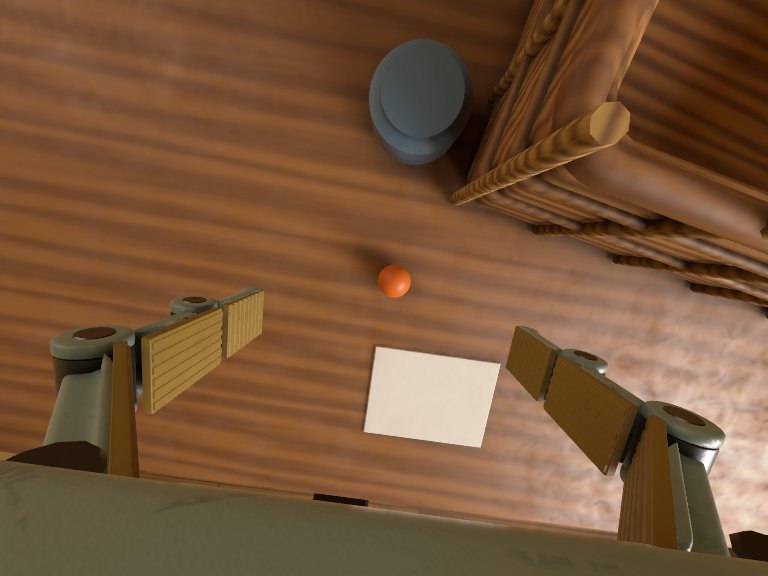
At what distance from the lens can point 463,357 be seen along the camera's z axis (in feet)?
1.31

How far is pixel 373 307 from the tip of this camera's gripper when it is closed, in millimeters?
190

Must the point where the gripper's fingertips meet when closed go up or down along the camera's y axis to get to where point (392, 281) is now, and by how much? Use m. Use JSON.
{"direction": "up", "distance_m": 0.037}

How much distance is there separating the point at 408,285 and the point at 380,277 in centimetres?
3.6

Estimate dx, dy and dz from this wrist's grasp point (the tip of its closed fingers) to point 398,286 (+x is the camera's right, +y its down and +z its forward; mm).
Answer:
(15, -31, 142)

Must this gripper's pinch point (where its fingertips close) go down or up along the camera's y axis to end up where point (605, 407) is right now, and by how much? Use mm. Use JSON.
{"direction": "down", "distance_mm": 20}

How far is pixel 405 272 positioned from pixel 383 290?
3.5cm

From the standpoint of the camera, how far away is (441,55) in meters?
0.27

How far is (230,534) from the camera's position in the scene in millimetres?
24

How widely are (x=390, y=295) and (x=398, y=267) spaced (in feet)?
0.12

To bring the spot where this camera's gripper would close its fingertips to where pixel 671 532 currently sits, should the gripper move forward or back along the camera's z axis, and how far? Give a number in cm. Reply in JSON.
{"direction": "back", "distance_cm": 14.2}

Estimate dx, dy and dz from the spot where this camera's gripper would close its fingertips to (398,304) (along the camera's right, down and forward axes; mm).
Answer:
(18, -6, 188)

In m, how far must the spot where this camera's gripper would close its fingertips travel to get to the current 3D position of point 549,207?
0.19

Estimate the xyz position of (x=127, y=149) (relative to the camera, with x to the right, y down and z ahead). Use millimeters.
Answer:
(-323, -175, 352)

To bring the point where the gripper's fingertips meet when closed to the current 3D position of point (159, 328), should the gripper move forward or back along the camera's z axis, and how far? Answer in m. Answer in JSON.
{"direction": "back", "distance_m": 0.081}

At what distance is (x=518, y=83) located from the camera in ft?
0.81

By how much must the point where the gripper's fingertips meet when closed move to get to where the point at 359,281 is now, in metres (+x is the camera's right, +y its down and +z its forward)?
(-0.036, -0.038, 0.182)

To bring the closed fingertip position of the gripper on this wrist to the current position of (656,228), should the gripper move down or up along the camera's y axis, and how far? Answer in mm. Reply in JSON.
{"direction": "up", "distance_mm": 70}

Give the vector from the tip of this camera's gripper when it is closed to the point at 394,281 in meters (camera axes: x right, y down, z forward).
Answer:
(0.010, -0.037, 0.140)

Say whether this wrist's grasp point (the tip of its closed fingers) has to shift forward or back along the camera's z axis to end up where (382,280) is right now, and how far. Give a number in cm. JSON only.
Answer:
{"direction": "forward", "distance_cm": 14.7}
